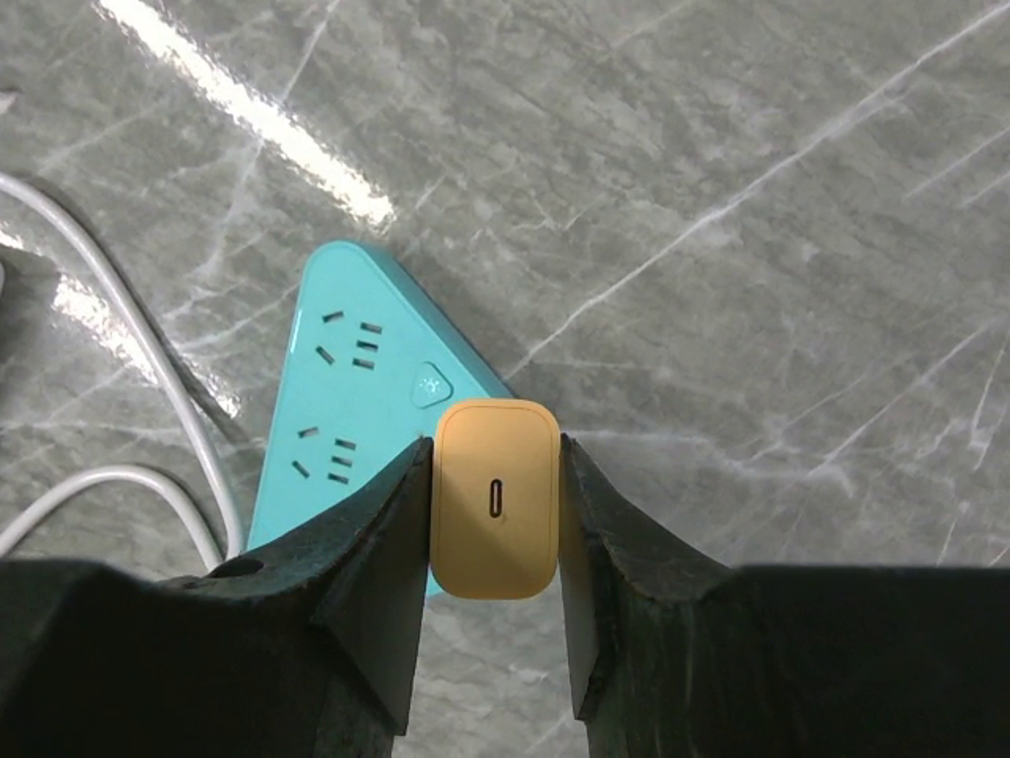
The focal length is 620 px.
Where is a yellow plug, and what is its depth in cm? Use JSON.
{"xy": [496, 482], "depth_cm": 13.3}
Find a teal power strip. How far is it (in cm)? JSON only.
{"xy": [376, 362], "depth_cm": 21.4}
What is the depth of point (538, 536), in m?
0.133
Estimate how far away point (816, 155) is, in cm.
25.4
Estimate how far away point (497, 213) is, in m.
0.246
